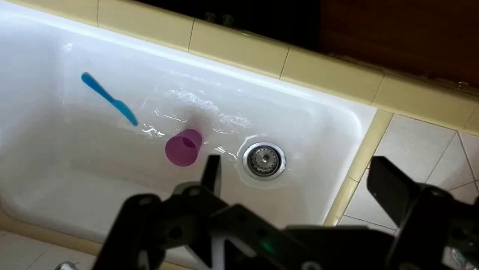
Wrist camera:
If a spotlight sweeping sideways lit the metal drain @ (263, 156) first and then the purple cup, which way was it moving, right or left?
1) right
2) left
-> 2) left
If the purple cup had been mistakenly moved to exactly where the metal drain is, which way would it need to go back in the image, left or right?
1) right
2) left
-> 2) left
